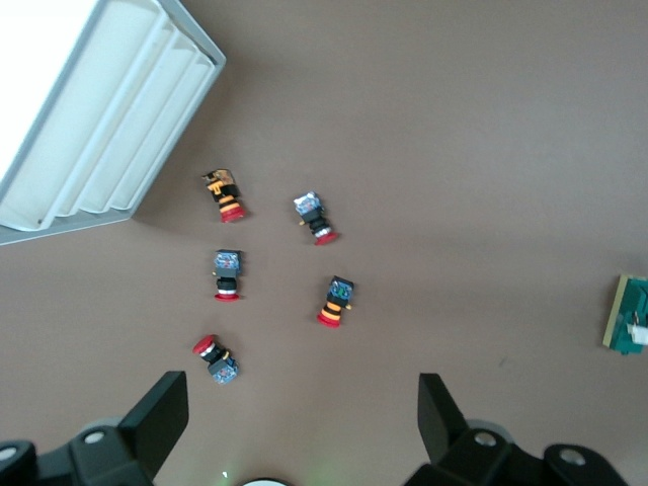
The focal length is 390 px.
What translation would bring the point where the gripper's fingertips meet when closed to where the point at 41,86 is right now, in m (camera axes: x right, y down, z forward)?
(-0.217, -0.190, 0.145)

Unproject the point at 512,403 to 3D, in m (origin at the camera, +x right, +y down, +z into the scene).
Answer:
(0.318, 0.268, 0.667)

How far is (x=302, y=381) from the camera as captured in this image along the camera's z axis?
2.165 ft

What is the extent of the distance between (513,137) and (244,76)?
0.414 meters

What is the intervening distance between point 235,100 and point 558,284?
1.916 ft

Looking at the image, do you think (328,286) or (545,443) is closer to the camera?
(328,286)

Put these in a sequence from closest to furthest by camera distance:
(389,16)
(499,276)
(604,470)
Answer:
(604,470)
(389,16)
(499,276)

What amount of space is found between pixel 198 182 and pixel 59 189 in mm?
225

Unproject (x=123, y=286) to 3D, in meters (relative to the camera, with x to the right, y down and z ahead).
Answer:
(-0.331, 0.063, 0.632)

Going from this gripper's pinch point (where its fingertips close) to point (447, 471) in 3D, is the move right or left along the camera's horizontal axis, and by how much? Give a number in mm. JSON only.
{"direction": "right", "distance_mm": 38}

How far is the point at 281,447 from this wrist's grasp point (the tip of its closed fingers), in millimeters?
595

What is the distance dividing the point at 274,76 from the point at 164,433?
21.49 inches

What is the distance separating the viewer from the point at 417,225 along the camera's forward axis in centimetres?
61.5

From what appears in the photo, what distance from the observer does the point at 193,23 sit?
432mm

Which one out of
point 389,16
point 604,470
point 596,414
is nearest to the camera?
point 604,470

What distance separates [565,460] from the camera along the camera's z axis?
3.71 inches

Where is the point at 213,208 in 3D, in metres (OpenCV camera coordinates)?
(-0.178, -0.061, 0.611)

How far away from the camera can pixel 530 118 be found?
587 mm

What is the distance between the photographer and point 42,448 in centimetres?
68.1

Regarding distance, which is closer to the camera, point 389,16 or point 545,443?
point 389,16

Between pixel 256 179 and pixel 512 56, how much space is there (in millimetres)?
421

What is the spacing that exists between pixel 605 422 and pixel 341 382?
46.5 cm

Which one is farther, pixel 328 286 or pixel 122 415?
pixel 122 415

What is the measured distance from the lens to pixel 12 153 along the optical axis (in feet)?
1.047

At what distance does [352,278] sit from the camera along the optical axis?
62.9 centimetres

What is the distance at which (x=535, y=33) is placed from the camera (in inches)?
22.29

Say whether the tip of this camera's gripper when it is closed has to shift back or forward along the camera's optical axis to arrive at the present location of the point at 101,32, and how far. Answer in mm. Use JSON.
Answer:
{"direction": "forward", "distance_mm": 157}
